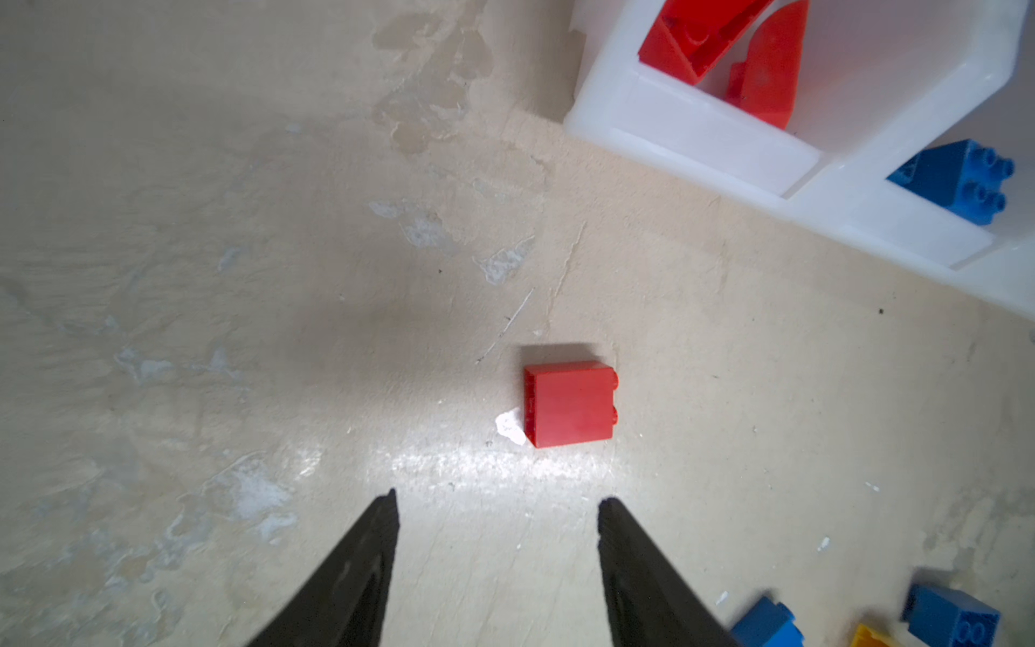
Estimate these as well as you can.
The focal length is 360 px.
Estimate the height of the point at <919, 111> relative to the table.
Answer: Its height is 67 millimeters.
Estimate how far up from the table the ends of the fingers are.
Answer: The drop is 72 millimeters.
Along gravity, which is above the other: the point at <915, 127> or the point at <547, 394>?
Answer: The point at <915, 127> is higher.
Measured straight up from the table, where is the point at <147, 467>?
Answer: It's 0 millimeters up.
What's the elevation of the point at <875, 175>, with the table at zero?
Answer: Its height is 51 millimeters.
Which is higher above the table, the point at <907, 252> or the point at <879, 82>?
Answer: It's the point at <879, 82>.
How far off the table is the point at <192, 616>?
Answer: Its height is 0 millimeters.
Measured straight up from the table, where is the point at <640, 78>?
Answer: Its height is 44 millimeters.
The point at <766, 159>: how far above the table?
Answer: Its height is 40 millimeters.
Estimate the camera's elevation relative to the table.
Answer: It's 159 millimeters up.
